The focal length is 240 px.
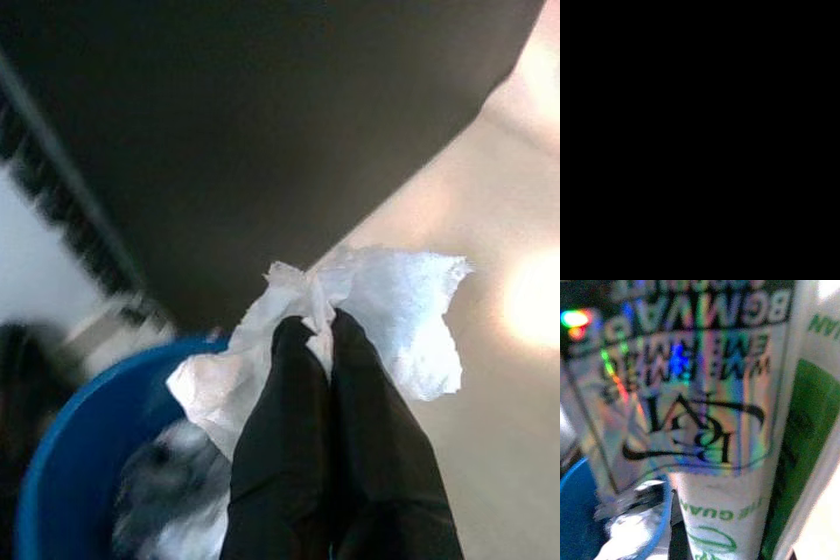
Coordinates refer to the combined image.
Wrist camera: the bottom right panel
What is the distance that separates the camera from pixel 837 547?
578 mm

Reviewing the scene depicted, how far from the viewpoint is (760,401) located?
0.192 ft

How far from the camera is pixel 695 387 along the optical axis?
0.056 metres

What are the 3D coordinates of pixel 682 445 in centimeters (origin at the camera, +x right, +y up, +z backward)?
(-0.5, -0.7, -6.5)

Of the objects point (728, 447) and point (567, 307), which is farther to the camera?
point (728, 447)

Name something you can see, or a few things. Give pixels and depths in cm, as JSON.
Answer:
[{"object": "holographic box", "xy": [685, 396], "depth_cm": 5.7}]

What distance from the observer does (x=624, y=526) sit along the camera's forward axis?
521 mm

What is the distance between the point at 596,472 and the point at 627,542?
0.513 m

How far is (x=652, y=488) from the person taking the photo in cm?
55.0

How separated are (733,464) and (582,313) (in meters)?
0.052

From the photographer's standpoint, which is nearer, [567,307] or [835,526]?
[567,307]

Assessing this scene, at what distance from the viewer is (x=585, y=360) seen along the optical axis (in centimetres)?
5.0

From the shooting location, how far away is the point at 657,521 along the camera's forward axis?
530mm

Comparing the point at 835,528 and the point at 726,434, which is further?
the point at 835,528

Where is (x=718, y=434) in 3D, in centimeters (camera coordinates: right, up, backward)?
(0.5, -0.4, -6.2)

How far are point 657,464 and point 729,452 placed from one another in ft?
0.069

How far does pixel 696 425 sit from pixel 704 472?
1.6 centimetres

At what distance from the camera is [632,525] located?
518 millimetres
